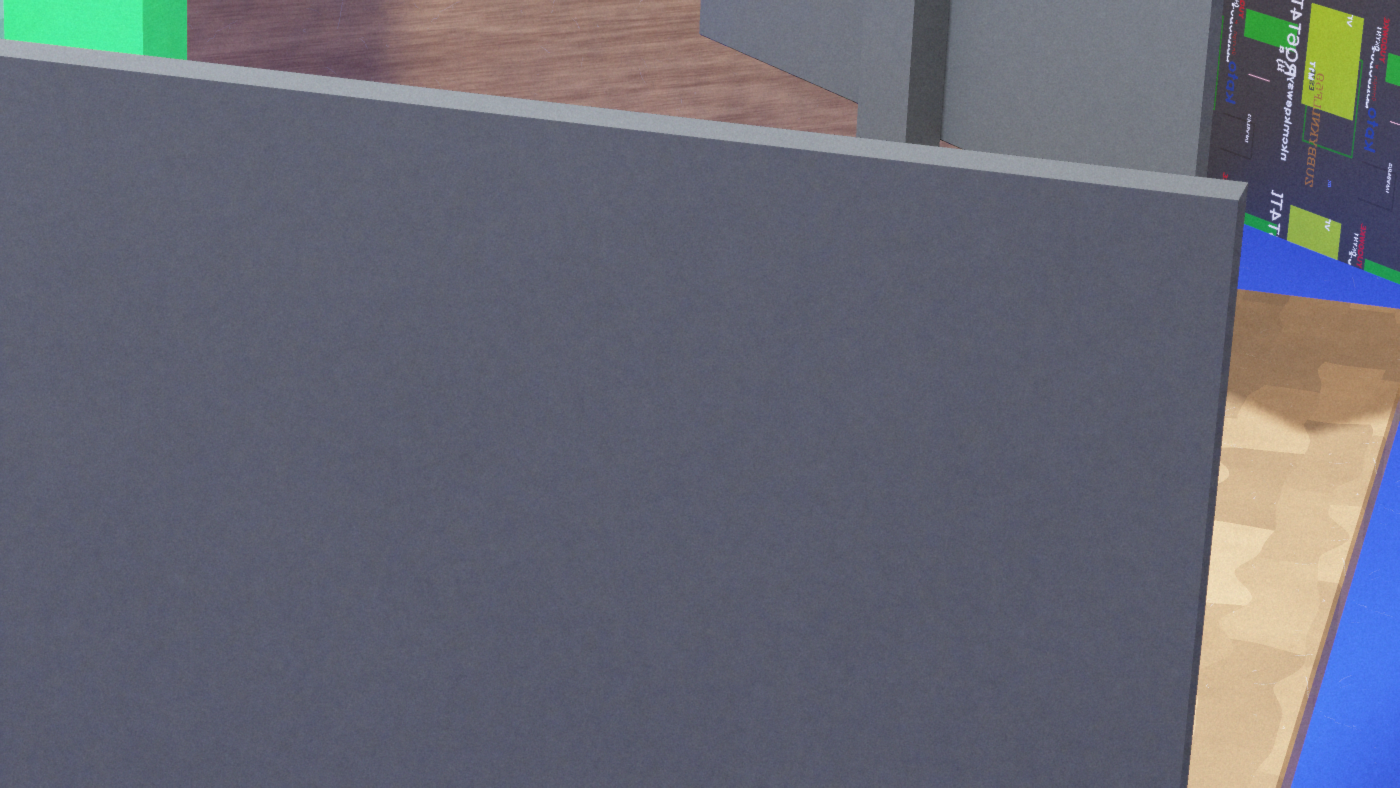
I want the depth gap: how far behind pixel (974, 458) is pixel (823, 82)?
3.9 ft

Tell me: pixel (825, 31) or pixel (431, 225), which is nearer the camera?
pixel (431, 225)

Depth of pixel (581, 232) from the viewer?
3.2 ft

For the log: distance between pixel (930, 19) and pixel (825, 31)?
0.5 ft

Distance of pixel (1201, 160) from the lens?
6.0 ft

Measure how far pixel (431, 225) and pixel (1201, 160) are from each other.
3.0 ft

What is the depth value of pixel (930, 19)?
6.6 ft

